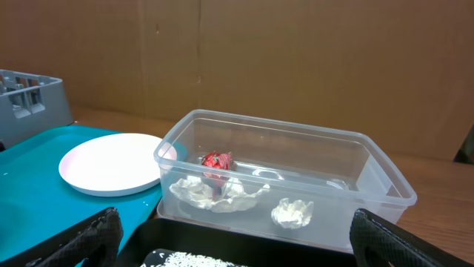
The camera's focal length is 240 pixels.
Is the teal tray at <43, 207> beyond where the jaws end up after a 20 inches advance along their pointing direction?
no
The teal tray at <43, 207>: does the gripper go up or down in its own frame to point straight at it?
down
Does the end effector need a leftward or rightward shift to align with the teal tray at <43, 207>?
left
